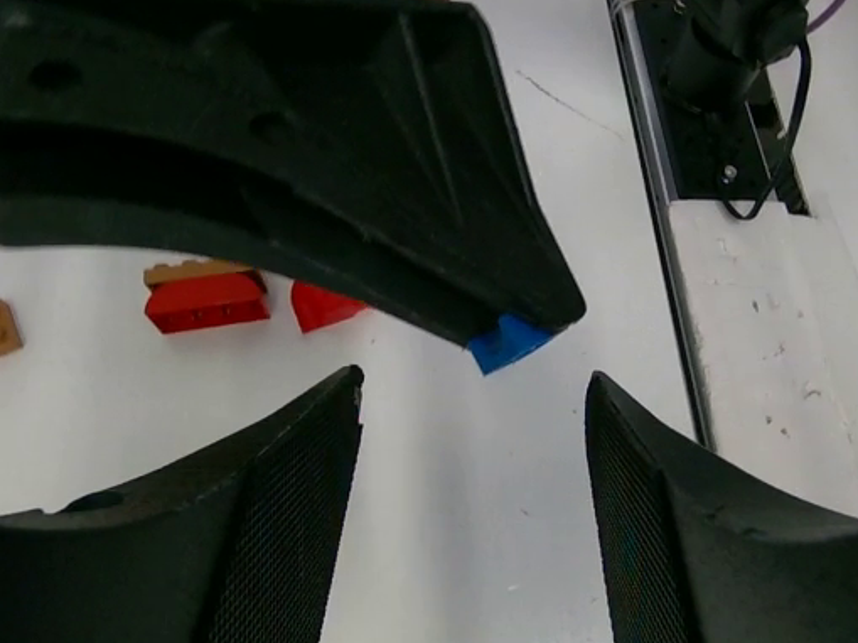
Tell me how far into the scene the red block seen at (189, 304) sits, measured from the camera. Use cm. 37.0 centimeters.
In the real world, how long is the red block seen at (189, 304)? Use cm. 6.3 centimeters.
